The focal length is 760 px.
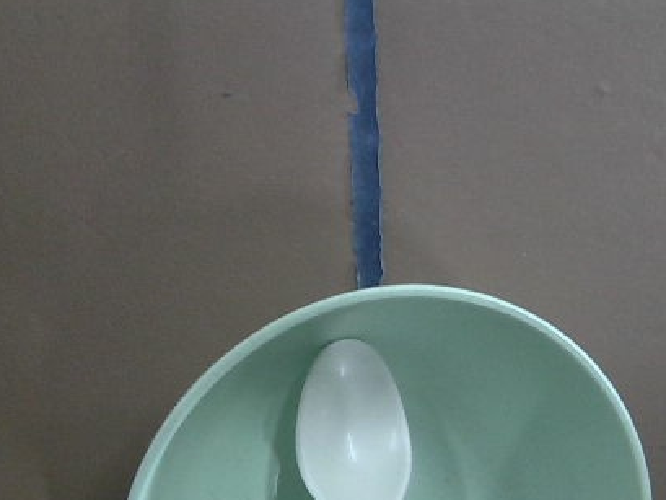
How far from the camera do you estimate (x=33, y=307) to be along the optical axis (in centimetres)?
21.5

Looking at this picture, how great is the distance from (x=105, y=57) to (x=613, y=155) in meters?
0.158

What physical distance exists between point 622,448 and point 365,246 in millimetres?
94

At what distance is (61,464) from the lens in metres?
0.217

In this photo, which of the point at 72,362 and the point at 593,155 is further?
the point at 593,155

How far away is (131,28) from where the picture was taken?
0.716 feet

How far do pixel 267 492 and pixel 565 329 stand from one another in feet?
0.356

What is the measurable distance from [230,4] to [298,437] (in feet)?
0.406

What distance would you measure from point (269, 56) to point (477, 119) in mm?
66

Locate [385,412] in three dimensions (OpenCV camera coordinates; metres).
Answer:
(0.015, 0.047, 0.215)

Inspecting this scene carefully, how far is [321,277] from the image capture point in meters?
0.229

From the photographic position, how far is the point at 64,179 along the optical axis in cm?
21.6

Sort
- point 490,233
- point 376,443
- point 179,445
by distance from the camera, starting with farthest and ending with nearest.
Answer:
point 490,233, point 376,443, point 179,445

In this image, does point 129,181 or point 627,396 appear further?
point 627,396

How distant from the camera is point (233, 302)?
0.224 metres

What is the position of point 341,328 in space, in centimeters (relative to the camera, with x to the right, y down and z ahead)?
(0.2, 2.1, 19.9)

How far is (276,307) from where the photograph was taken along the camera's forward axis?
0.227 metres

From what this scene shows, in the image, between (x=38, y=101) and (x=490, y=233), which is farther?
(x=490, y=233)

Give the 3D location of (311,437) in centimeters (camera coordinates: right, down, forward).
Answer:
(-0.6, 5.2, 20.8)

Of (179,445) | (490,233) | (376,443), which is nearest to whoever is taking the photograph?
(179,445)

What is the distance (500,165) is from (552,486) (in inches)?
3.91

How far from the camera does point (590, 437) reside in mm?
197

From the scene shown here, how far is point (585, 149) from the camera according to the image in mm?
243
